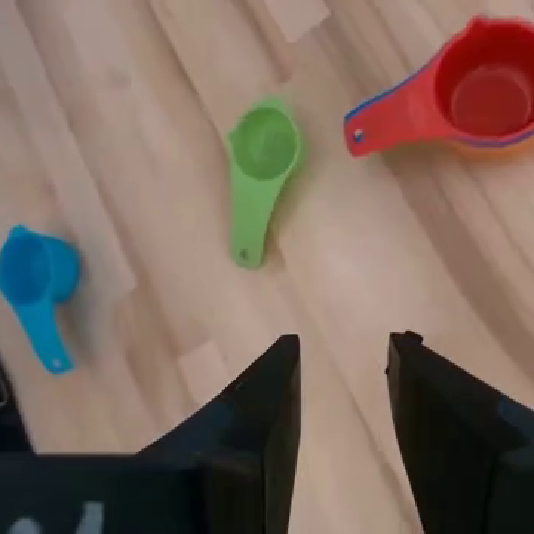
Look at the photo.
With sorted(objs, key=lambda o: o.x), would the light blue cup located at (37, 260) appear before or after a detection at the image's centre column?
Before
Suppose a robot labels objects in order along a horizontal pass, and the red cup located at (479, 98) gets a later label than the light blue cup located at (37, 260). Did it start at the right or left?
Left
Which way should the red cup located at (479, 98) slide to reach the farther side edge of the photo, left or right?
Left
